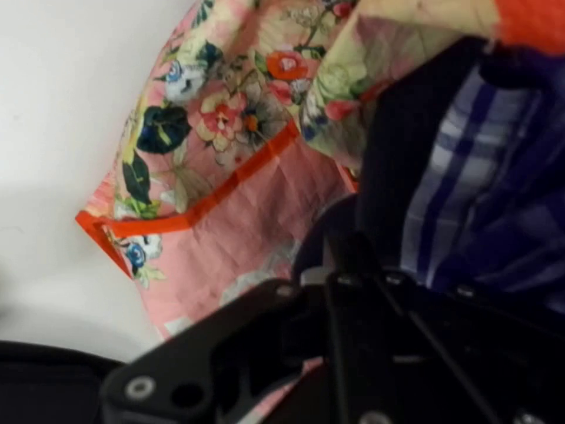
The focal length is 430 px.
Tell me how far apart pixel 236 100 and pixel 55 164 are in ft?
0.534

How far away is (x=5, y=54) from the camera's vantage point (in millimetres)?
264

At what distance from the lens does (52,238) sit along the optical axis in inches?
13.45

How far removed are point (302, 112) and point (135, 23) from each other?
0.171 metres

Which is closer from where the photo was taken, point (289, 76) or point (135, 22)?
point (289, 76)

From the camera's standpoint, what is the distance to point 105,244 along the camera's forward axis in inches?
13.34

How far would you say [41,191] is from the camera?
31.8 centimetres

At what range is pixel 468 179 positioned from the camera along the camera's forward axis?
148 millimetres

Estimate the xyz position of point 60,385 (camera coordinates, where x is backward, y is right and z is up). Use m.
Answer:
(-0.368, -0.193, -0.151)

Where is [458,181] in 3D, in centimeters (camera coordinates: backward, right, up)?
(-14.9, 6.0, 1.0)

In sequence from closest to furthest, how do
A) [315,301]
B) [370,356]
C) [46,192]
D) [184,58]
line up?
[370,356] → [315,301] → [184,58] → [46,192]

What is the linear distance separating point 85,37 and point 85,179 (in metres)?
0.104

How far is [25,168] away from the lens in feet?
1.000

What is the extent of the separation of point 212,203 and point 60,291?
219 mm

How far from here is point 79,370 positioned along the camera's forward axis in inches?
15.21

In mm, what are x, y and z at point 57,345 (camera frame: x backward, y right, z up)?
(-401, -213, -126)

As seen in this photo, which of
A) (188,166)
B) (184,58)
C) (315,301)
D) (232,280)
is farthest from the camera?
(232,280)

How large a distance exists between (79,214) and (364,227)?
246 mm

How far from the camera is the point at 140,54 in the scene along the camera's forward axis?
0.291 meters

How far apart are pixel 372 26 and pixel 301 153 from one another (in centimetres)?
13.5

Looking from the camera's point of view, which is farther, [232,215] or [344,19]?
[232,215]

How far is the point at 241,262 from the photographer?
0.266 m

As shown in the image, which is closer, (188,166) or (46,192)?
(188,166)
